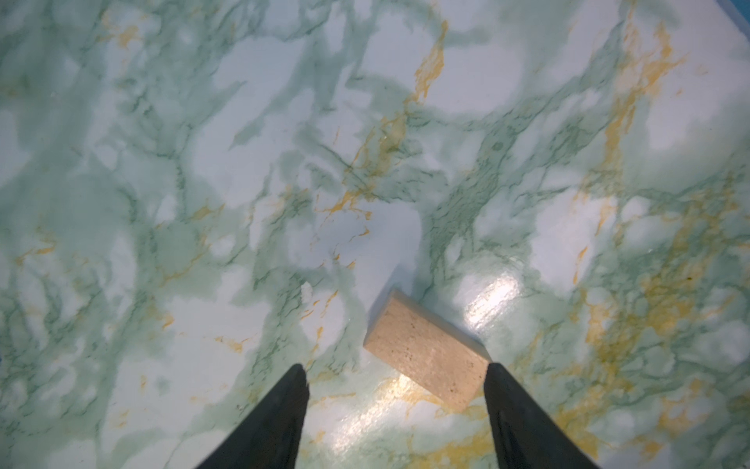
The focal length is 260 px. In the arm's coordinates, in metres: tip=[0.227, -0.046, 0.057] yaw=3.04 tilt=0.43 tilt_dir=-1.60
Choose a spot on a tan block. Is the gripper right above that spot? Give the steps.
Tan block: pixel (412, 339)
Where the gripper would land: (393, 337)
Gap right in the picture ≈ 0.009 m
Gap up in the picture ≈ 0.000 m
Picture right, in the arm's axes = (cos(yaw), sin(yaw)) = (cos(3.04), sin(3.04)) = (-0.995, 0.101)
Picture up, in the arm's axes = (-sin(yaw), cos(yaw)) = (-0.101, -0.995)
Move = gap right × picture right + gap up × picture up = 0.009 × (-0.995, 0.101) + 0.000 × (-0.101, -0.995) = (-0.009, 0.001) m
New position = tip + move = (0.227, -0.046) + (-0.009, 0.001) = (0.218, -0.045) m
Length of the move = √((-0.009)² + 0.001²) = 0.009 m
Lined up (within 0.02 m)? 0.009 < 0.02, so yes
